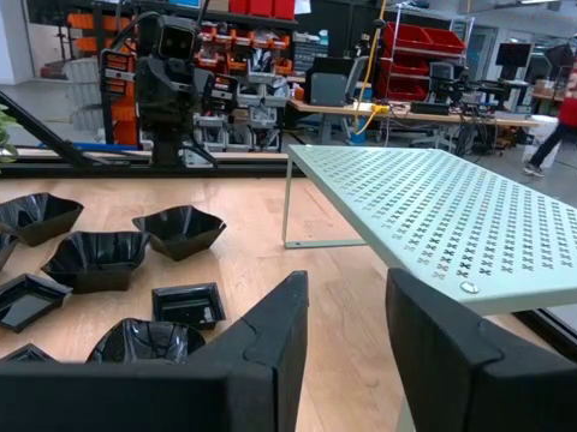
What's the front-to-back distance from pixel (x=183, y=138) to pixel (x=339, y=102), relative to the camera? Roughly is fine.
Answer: around 182 centimeters
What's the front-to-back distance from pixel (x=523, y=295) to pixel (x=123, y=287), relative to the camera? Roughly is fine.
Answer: around 20 centimeters
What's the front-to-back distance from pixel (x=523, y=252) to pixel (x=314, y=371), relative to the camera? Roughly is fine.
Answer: around 7 centimeters
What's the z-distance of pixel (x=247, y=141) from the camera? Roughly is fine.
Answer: around 258 centimeters
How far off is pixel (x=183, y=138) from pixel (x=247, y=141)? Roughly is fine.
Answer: around 189 centimeters
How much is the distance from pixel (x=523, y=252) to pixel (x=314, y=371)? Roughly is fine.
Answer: around 19 centimeters
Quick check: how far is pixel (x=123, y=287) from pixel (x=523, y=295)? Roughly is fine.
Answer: around 37 centimeters
